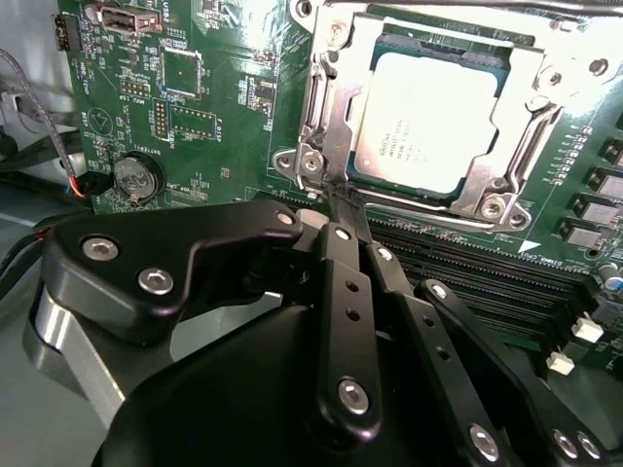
what is distance of the cpu locking lever located at (410, 210) to the camera
No need to be exact. Tell me briefly. Answer: Maybe 6 in.
What's the distance to the silver-grey cpu located at (428, 123) from the camera position? No need to be exact. Tell me briefly. Answer: Roughly 5 in.
Is the distance from the camera to the point at (55, 109) smaller than the distance from the camera to the point at (622, 250)? Answer: nope
camera to the cpu cover located at (336, 92) distance pls
No need to be exact. Answer in a sentence. Answer: The camera is 5 in from the cpu cover located at (336, 92).
At what distance from the camera does the point at (410, 196) appear? No need to be exact. Tell me briefly. Answer: 6 in.
